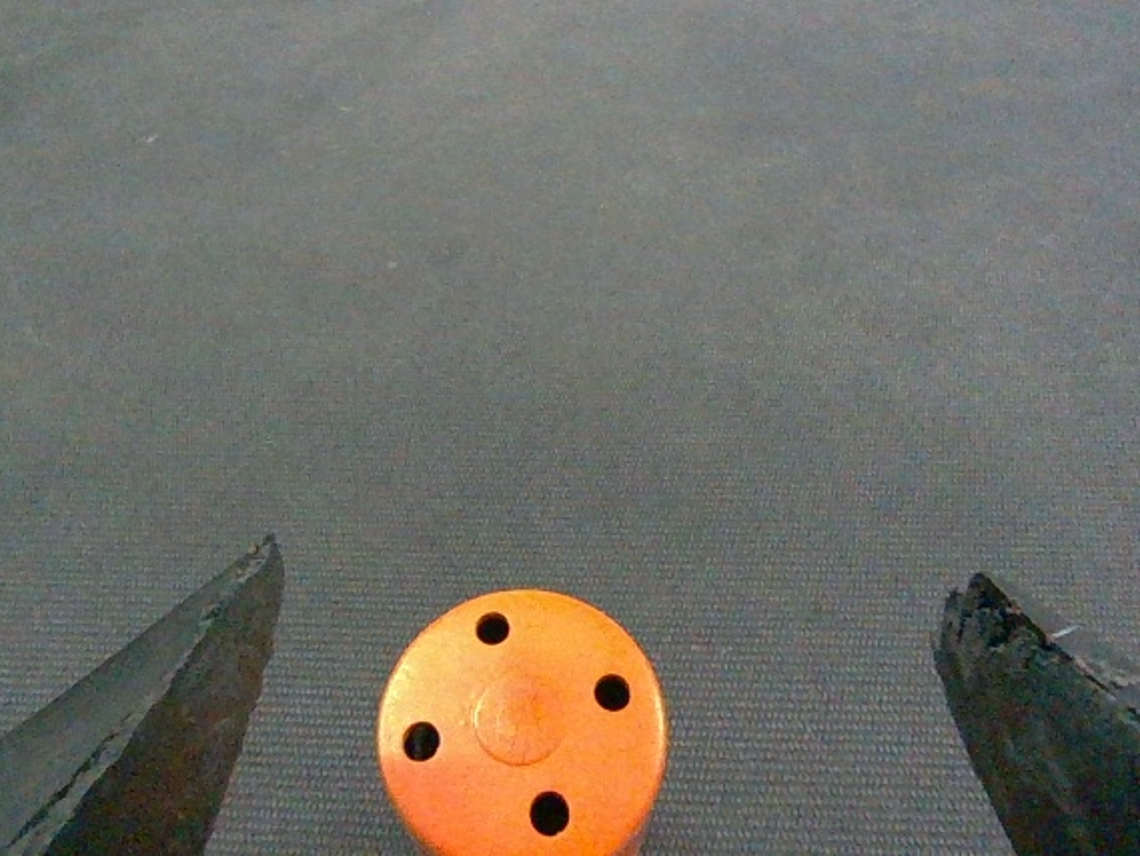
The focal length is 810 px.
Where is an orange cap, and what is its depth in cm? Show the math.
Position in the image: (523, 726)
Endpoints: (379, 722), (666, 722)
Apparent size = 666 - 379 = 287 px
True size ≈ 4.3 cm
Depth = focal length × true size / apparent size = 810 × 4.3 / 287 = 12.1 cm
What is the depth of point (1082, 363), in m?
0.29
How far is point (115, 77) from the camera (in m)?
0.50
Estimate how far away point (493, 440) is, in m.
0.27
